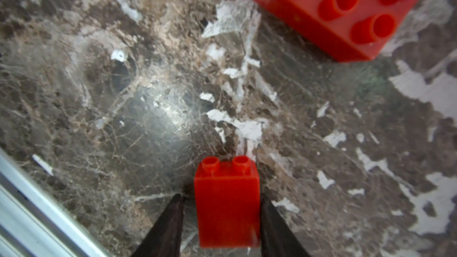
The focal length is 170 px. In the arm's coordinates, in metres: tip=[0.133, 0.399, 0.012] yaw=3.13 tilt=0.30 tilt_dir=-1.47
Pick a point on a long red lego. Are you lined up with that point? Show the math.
Long red lego: pixel (226, 181)
Spot straight below the gripper: (219, 203)
Gap right in the picture: about 0.004 m
Gap up in the picture: about 0.019 m
Picture right, in the arm's axes = (cos(yaw), sin(yaw)) = (cos(3.13), sin(3.13)) = (-1.000, 0.012)
Picture up, in the arm's axes = (-sin(yaw), cos(yaw)) = (-0.012, -1.000)
Move = gap right * picture right + gap up * picture up = 0.004 * (-1.000, 0.012) + 0.019 * (-0.012, -1.000) = (-0.004, -0.019) m
New position = tip + move = (0.133, 0.399) + (-0.004, -0.019) = (0.129, 0.380) m
Length of the move = sqrt((-0.004)^2 + (-0.019)^2) = 0.019 m
Lined up (within 0.02 m)? 0.019 < 0.02, so yes
